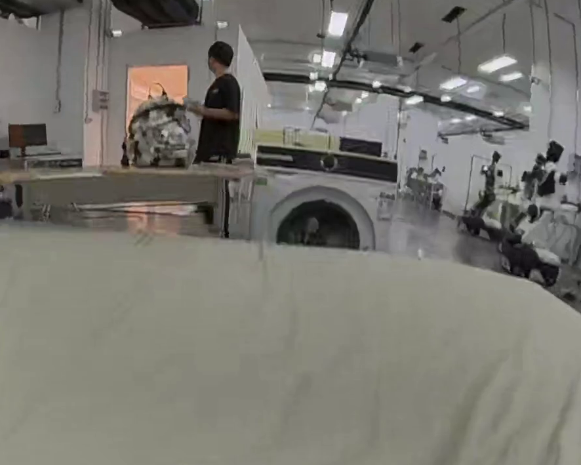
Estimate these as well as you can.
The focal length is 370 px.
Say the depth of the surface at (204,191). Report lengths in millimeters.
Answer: About 1360 millimeters.
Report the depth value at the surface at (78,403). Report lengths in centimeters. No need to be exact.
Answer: About 28 centimeters.
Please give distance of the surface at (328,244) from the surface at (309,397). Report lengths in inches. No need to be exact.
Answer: My estimate is 50 inches.
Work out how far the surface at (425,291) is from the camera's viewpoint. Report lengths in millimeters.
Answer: Estimated at 745 millimeters.
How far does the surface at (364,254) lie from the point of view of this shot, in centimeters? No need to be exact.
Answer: Maybe 97 centimeters.
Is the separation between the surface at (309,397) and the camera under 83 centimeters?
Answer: yes
